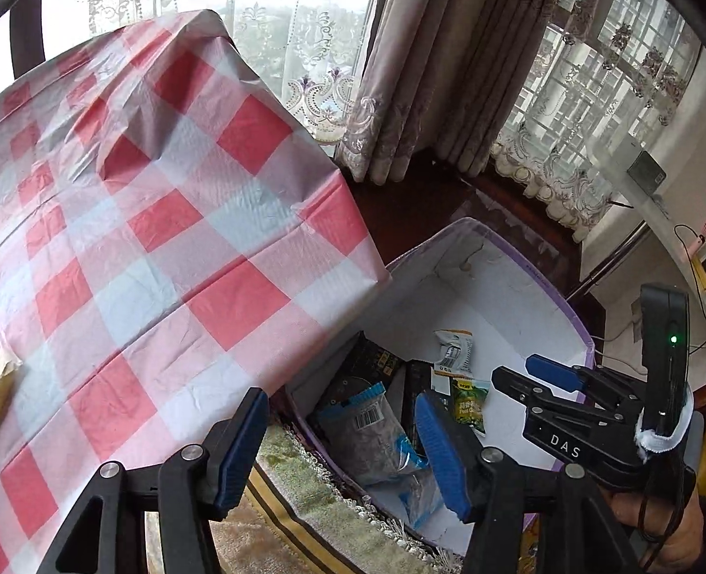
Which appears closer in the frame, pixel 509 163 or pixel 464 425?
pixel 464 425

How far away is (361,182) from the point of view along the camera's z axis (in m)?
1.305

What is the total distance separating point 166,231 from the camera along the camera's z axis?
21.2 centimetres

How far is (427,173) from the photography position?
1.610m

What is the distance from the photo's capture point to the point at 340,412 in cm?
26.0

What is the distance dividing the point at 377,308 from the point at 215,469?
0.282m

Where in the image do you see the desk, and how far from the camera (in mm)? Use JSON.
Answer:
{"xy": [140, 213], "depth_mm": 217}

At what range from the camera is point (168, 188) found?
0.774 feet

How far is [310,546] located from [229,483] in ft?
0.238

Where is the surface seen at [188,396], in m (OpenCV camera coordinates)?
(-0.095, 0.062, 0.147)

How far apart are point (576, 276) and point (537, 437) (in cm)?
166.7

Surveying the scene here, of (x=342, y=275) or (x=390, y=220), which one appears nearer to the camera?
(x=342, y=275)

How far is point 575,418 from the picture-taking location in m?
0.128

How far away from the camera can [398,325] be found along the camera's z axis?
14.79 inches

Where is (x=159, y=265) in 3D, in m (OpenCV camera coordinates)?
(-0.145, -0.019, 0.194)

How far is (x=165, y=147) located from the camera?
0.783ft

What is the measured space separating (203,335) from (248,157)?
0.159 m

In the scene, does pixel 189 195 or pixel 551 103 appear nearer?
pixel 189 195
